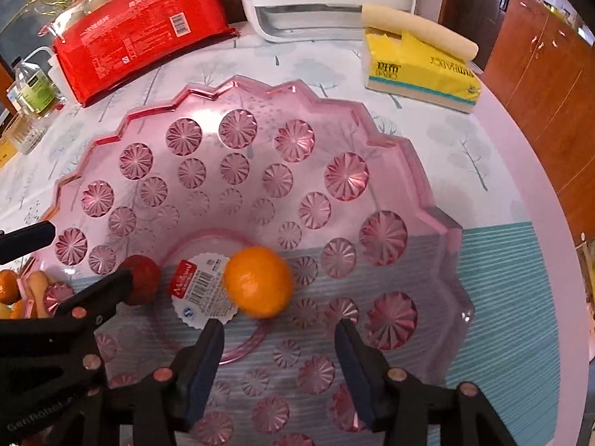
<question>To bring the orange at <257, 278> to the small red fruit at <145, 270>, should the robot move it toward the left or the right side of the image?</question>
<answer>left</answer>
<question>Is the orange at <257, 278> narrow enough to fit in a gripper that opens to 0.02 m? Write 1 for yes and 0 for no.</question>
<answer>0</answer>
